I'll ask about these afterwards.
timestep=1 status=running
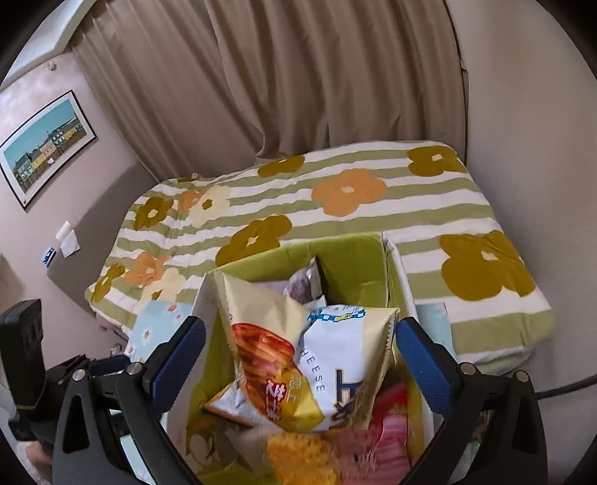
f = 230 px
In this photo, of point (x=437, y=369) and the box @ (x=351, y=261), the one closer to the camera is point (x=437, y=369).
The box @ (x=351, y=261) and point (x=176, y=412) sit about 0.278 m from each other.
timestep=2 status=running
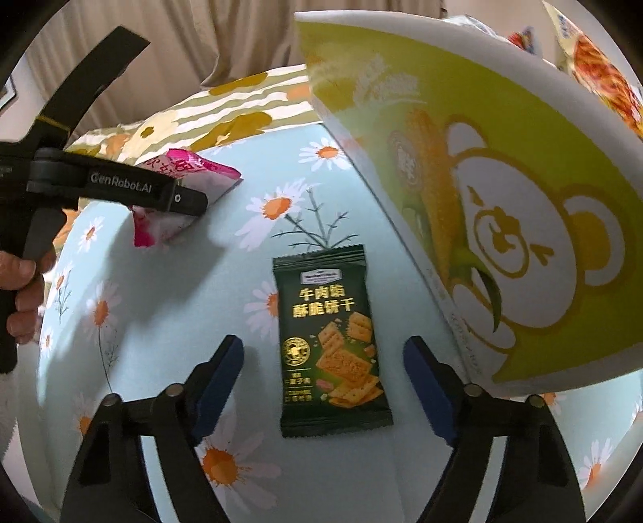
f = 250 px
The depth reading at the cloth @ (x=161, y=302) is 0.144 m.
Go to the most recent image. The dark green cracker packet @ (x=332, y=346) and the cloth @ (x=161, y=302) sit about 0.121 m from each other.
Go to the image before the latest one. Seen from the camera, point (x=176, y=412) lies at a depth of 0.179 m.
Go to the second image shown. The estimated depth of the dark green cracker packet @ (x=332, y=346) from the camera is 0.119 m.
